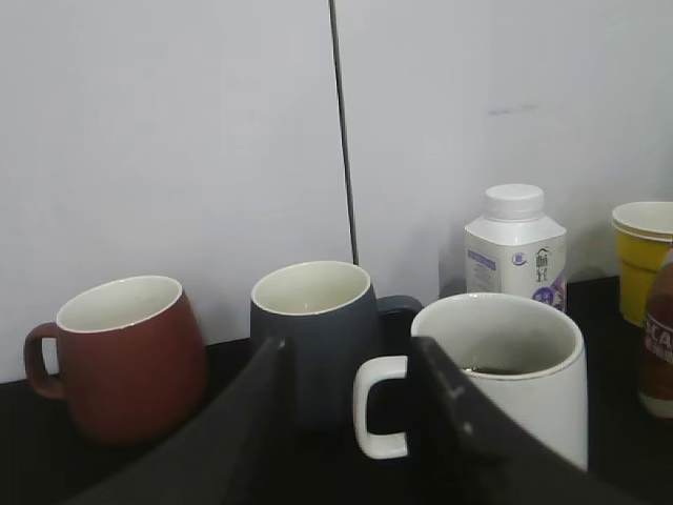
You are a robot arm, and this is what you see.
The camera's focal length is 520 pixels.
real distance the brown-red mug near (121, 352) to the grey mug near (317, 337):
0.12 m
the spot at (351, 372)/the spot at (583, 321) closer to camera:
the spot at (351, 372)
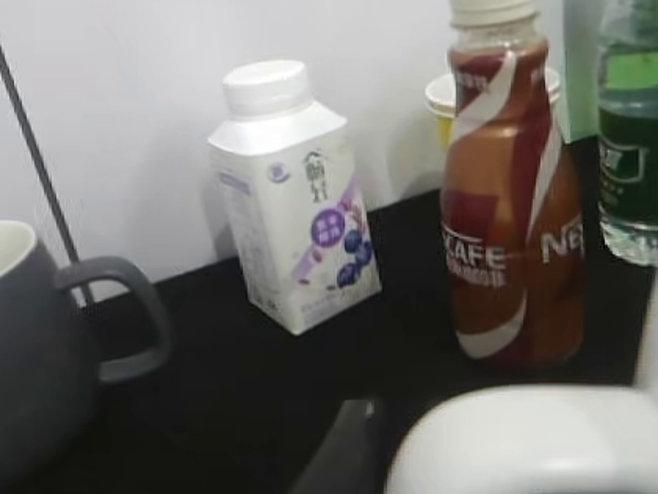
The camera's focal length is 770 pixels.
real distance the loop handle near (511, 464) to the spot at (583, 24):
0.51 m
the spot at (392, 171)/the loop handle near (511, 464) closer to camera:
the loop handle near (511, 464)
